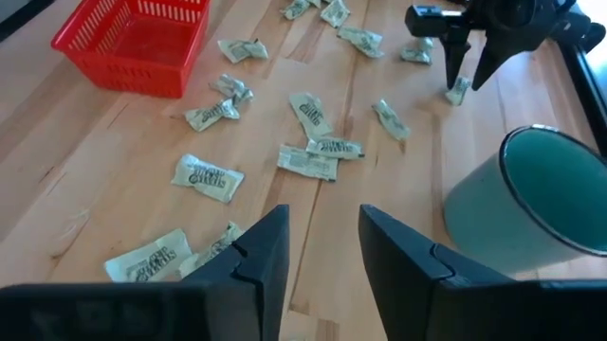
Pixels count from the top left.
Counting only the direction the gripper points, the red bin located at [129, 41] is ahead of the jaw tips by twenty-nine centimetres.
The gap between the jaw tips and the whitish packet located at [215, 181] is about nineteen centimetres.
The side offset from the fingertips to the red bin located at [129, 41] works out to twenty-one centimetres to the left.
Counting only the direction the gripper points, the teal cup located at [525, 207] is ahead of the jaw tips by ten centimetres.
In the wrist camera image, the vertical offset of the red bin located at [129, 41] from the gripper's pointing line is seven centimetres up.
